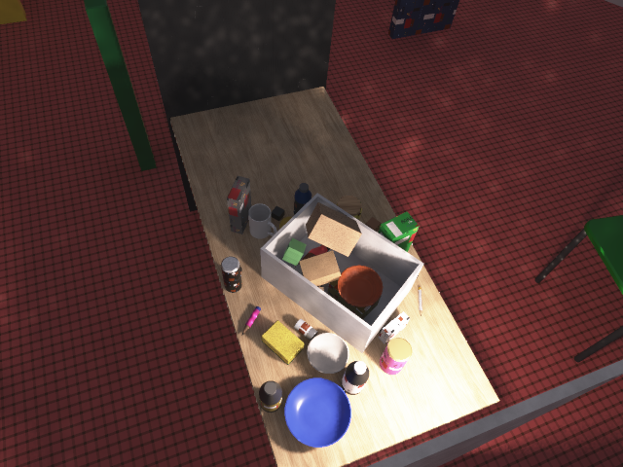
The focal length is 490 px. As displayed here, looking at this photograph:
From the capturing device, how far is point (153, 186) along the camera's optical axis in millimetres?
2421

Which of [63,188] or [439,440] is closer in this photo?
[439,440]

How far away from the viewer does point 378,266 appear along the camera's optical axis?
151.8 cm

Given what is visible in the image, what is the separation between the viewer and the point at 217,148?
177.7 cm

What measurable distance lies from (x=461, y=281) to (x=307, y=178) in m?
0.967

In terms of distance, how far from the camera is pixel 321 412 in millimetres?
1293

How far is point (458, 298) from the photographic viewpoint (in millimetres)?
2193

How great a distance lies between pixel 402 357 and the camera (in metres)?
1.267

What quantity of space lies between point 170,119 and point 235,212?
1.937ft

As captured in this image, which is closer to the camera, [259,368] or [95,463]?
[259,368]

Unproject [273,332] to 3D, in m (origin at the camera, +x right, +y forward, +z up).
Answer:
(-0.108, 1.369, -0.277)

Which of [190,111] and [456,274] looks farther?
[456,274]

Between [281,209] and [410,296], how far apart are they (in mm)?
498

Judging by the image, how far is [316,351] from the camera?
1.381 metres

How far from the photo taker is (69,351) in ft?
6.393

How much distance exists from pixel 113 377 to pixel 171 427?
31.3 cm

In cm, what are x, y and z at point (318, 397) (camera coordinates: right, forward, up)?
(2.0, 131.3, -44.1)
